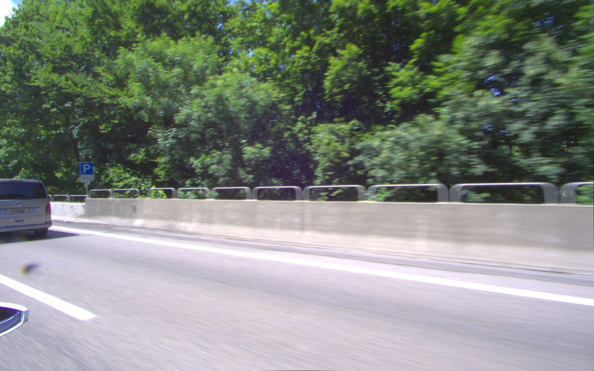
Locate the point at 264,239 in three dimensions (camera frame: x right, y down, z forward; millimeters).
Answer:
(-972, 1363, 8983)

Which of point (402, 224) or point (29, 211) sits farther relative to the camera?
point (29, 211)

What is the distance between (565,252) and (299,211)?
5.73 metres

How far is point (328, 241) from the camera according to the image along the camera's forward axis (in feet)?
26.0

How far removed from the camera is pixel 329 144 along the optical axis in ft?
56.5

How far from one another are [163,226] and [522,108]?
13158 millimetres

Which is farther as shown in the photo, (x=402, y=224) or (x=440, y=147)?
(x=440, y=147)

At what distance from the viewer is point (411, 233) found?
697cm

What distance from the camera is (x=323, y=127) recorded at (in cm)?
2001

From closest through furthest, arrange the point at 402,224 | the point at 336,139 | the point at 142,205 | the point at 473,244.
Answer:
1. the point at 473,244
2. the point at 402,224
3. the point at 142,205
4. the point at 336,139

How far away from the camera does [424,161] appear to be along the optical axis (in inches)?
413

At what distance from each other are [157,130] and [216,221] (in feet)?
38.8

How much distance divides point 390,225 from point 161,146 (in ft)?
49.7

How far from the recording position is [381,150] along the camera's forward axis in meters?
13.1

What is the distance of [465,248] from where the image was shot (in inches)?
251

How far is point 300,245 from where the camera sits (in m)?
8.30

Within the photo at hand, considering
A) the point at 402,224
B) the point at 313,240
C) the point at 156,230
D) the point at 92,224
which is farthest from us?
the point at 92,224

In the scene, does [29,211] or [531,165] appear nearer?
[29,211]

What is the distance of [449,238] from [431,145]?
4.78 meters

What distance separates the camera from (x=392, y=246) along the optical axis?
23.2 ft

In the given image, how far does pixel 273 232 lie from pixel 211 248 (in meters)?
1.81

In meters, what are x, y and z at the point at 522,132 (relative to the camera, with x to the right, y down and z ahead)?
(7.38, -1.85, 9.96)

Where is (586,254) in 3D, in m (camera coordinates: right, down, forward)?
(5.16, 1.09, 5.43)
